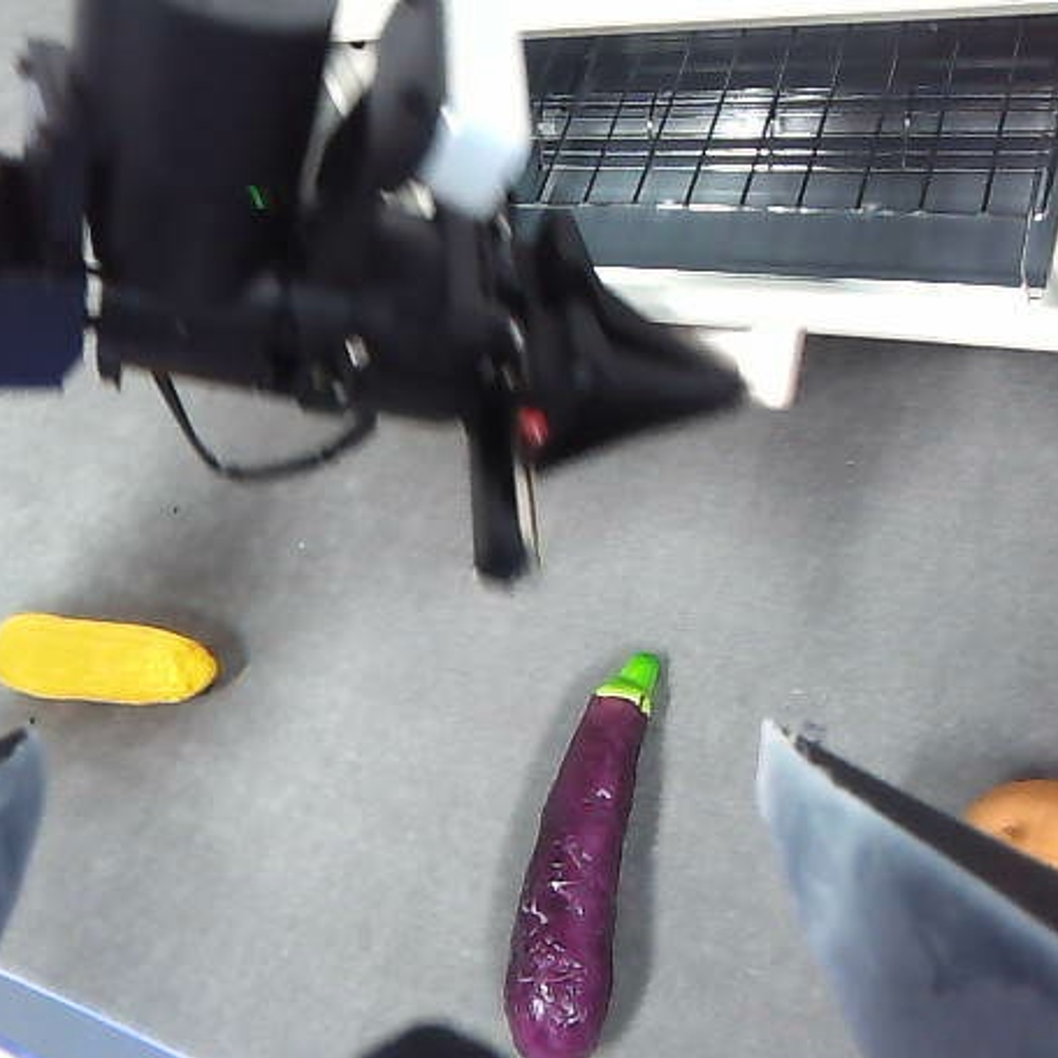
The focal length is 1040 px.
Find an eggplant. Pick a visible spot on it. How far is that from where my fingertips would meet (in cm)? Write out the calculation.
Where the fingertips would meet: at (416, 755), depth ≈ 13.4 cm
Eggplant: at (555, 991), depth ≈ 39.0 cm
Ahead = object depth - fingertip depth = 39.0 - 13.4 = 25.6 cm
Right of the fingertips ≈ 5.1 cm
Down from the fingertips ≈ 13.7 cm
Total distance = √(ahead² + right² + down²) = √(25.6² + 5.1² + 13.7²) = 29.5 cm
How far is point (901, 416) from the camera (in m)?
0.485
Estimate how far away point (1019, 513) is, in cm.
44.8
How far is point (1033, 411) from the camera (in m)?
0.465
